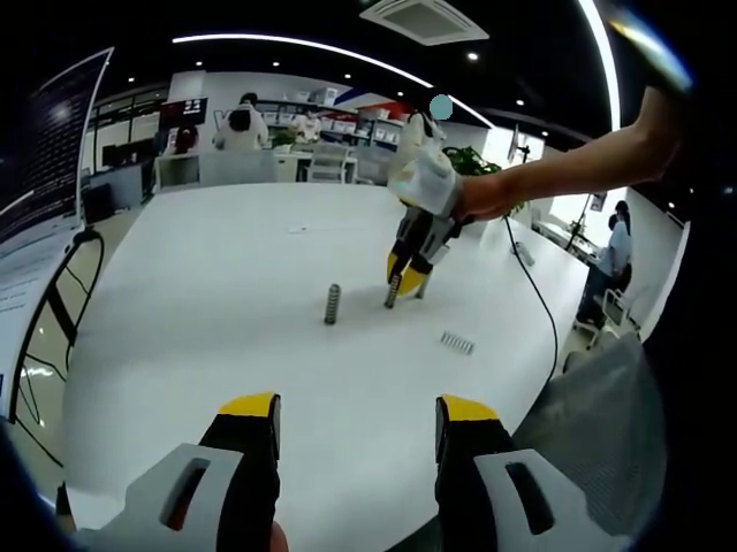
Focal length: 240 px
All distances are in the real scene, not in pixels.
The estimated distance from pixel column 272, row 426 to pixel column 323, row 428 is 144 millimeters.
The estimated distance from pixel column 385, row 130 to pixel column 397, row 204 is 4972 millimeters.
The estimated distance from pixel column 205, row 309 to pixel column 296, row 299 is 139 millimeters.
